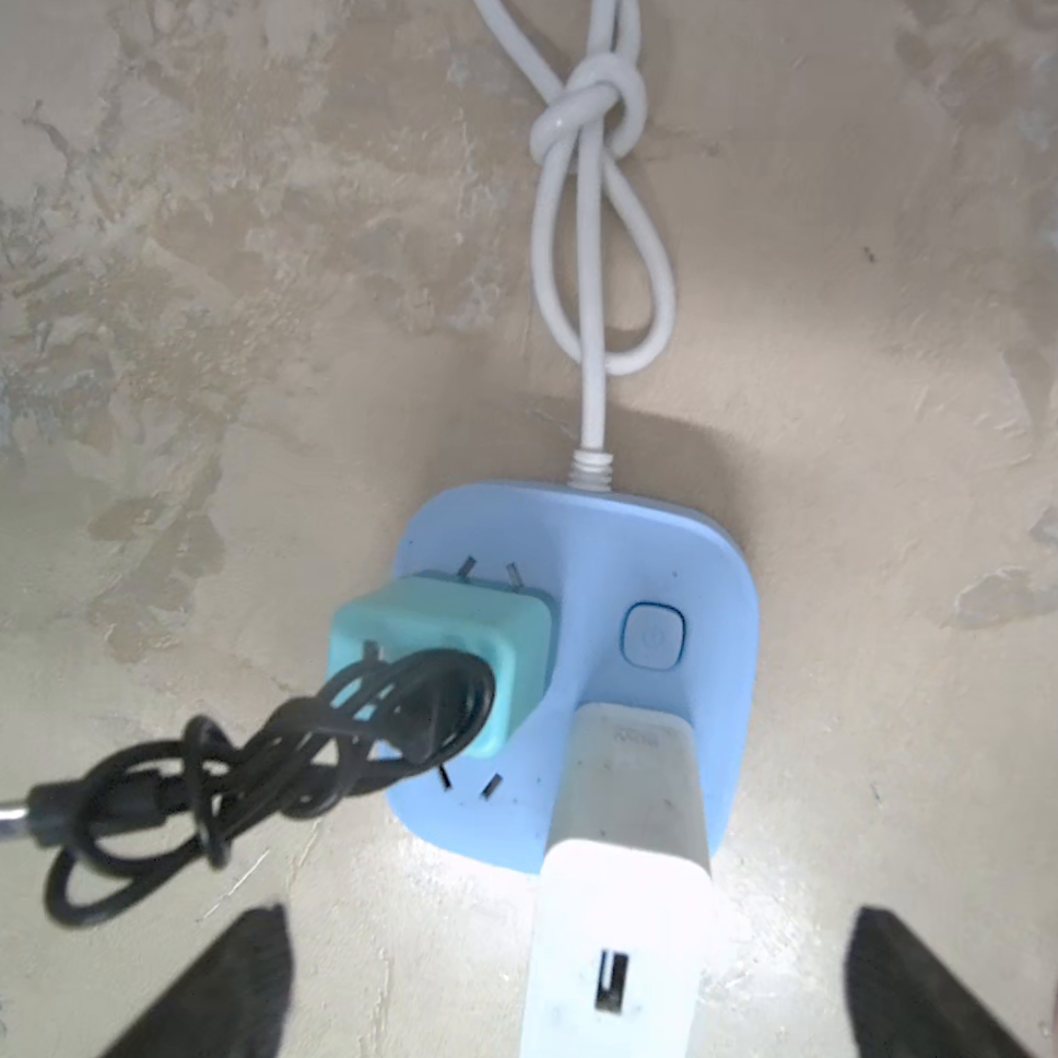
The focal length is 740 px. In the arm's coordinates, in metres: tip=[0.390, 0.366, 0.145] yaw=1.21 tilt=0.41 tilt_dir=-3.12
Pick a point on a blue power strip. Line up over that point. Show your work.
Blue power strip: pixel (641, 576)
Going straight down, the gripper lands at: (611, 809)
Offset right in the image: about 0.001 m
Offset up in the image: about 0.036 m
Image right, in the arm's axes = (cos(yaw), sin(yaw)) = (cos(1.21), sin(1.21)) = (0.353, 0.936)
Image up, in the arm's axes = (-sin(yaw), cos(yaw)) = (-0.936, 0.353)
Move = offset right * image right + offset up * image up = 0.001 * (0.353, 0.936) + 0.036 * (-0.936, 0.353) = (-0.033, 0.014) m
New position = tip + move = (0.390, 0.366) + (-0.033, 0.014) = (0.357, 0.380) m
Distance to move = sqrt((-0.033)^2 + 0.014^2) = 0.036 m
Lined up before the move (within 0.02 m)? 0.036 >= 0.02, so no
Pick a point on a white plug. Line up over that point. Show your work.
White plug: pixel (626, 863)
Going straight down, the gripper lands at: (611, 809)
Offset right in the image: about 0.003 m
Offset up in the image: about -0.006 m
Image right, in the arm's axes = (cos(yaw), sin(yaw)) = (cos(1.21), sin(1.21)) = (0.353, 0.936)
Image up, in the arm's axes = (-sin(yaw), cos(yaw)) = (-0.936, 0.353)
Move = offset right * image right + offset up * image up = 0.003 * (0.353, 0.936) + (-0.006) * (-0.936, 0.353) = (0.007, 0.001) m
New position = tip + move = (0.390, 0.366) + (0.007, 0.001) = (0.397, 0.367) m
Distance to move = sqrt(0.007^2 + 0.001^2) = 0.007 m
Lined up before the move (within 0.02 m)? 0.007 < 0.02, so yes
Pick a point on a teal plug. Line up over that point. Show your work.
Teal plug: pixel (386, 622)
Going straight down, the gripper lands at: (611, 809)
Offset right in the image: about -0.048 m
Offset up in the image: about 0.031 m
Image right, in the arm's axes = (cos(yaw), sin(yaw)) = (cos(1.21), sin(1.21)) = (0.353, 0.936)
Image up, in the arm's axes = (-sin(yaw), cos(yaw)) = (-0.936, 0.353)
Move = offset right * image right + offset up * image up = -0.048 * (0.353, 0.936) + 0.031 * (-0.936, 0.353) = (-0.046, -0.034) m
New position = tip + move = (0.390, 0.366) + (-0.046, -0.034) = (0.344, 0.332) m
Distance to move = sqrt((-0.046)^2 + (-0.034)^2) = 0.057 m
Lined up before the move (within 0.02 m)? 0.057 >= 0.02, so no
